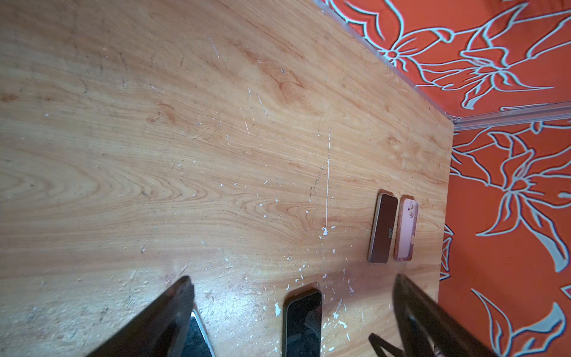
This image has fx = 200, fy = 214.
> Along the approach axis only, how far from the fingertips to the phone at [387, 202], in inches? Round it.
13 in
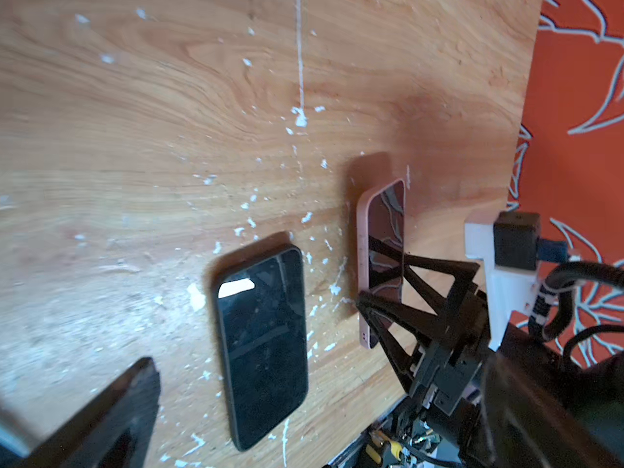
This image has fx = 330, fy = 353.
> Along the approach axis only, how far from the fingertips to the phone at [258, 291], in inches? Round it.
5 in
